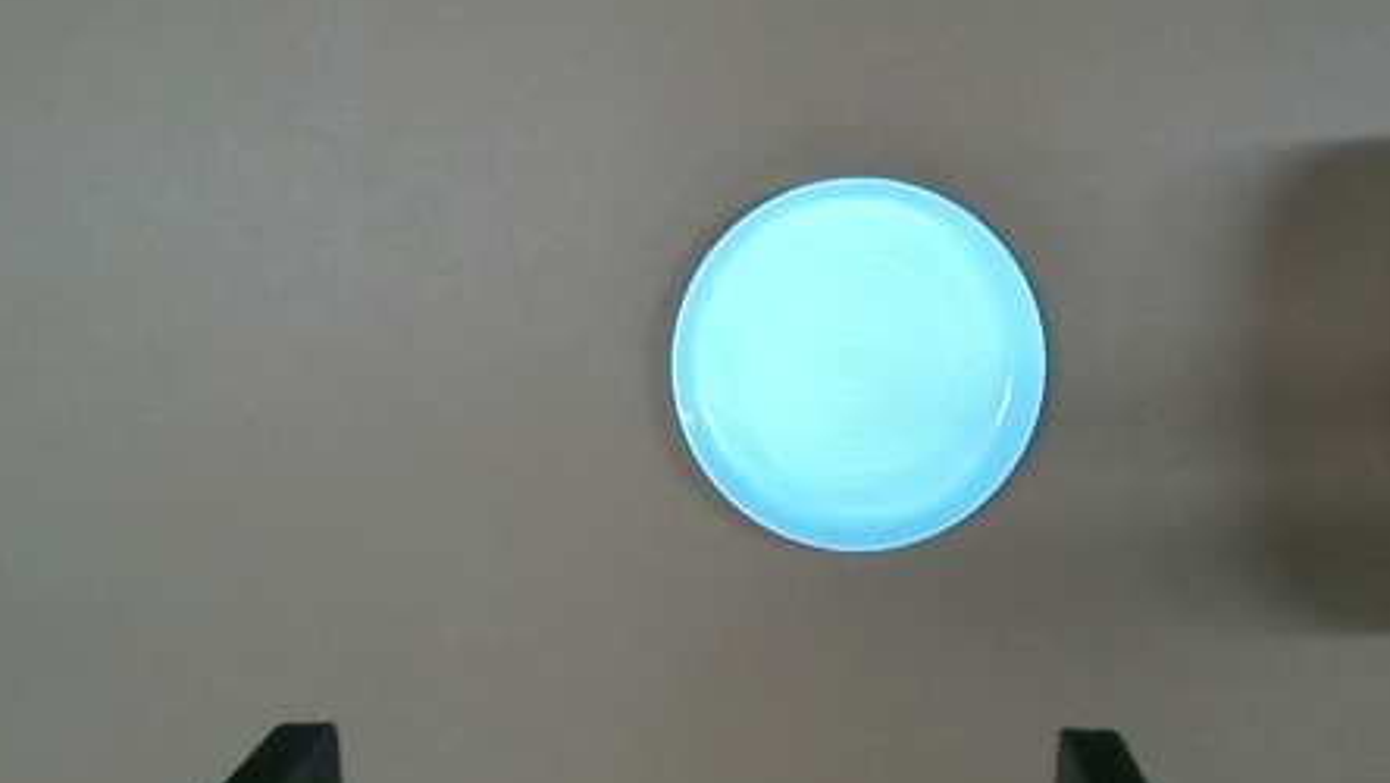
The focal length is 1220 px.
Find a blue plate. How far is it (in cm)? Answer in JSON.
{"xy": [859, 368], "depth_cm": 61.7}
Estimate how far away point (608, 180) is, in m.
0.615
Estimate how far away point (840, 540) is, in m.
0.610
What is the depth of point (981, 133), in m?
0.619
